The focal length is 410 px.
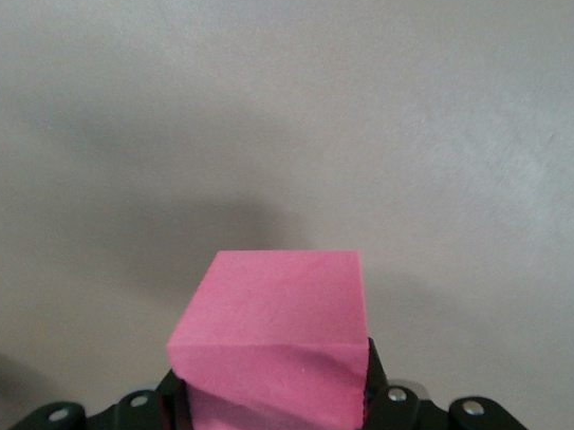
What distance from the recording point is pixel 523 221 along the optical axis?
237mm

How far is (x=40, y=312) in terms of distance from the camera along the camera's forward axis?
286 millimetres

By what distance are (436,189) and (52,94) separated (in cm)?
24.2

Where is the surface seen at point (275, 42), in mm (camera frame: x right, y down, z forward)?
(-7, -100, 236)

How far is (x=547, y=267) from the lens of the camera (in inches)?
9.44

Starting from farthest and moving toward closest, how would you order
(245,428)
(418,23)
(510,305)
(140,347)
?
1. (140,347)
2. (510,305)
3. (418,23)
4. (245,428)

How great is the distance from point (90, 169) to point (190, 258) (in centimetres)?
8.4

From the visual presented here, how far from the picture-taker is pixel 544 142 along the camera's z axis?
0.745 feet

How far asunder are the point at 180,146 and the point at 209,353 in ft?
0.543

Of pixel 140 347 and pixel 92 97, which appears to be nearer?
pixel 92 97

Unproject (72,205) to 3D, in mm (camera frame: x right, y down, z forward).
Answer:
(-138, -6, 269)

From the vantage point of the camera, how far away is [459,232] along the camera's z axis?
0.243m

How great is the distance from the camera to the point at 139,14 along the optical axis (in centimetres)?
24.2

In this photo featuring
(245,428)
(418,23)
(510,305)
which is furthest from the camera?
(510,305)

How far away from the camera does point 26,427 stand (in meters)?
0.105

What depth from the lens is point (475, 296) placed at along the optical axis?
0.815ft

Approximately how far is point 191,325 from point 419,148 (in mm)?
171

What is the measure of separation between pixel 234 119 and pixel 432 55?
121mm

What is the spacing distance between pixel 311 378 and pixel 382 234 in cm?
14.8

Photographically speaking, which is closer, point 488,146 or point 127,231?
point 488,146

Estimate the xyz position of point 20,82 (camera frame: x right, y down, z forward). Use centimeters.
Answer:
(-16.5, -8.2, 25.9)

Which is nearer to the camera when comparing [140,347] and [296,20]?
[296,20]

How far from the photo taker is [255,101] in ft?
0.797
